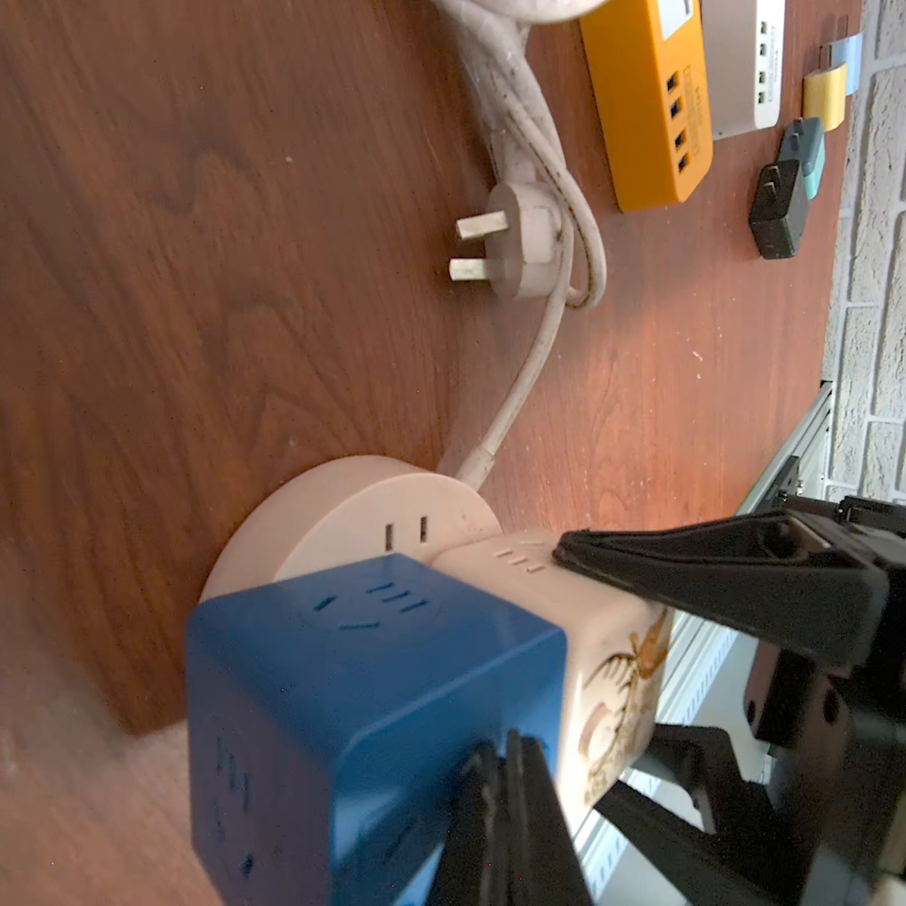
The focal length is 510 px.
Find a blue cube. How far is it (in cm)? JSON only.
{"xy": [355, 671], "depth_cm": 9.2}
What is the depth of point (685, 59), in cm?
21.8
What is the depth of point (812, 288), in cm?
55.3
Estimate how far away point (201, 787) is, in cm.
11.1
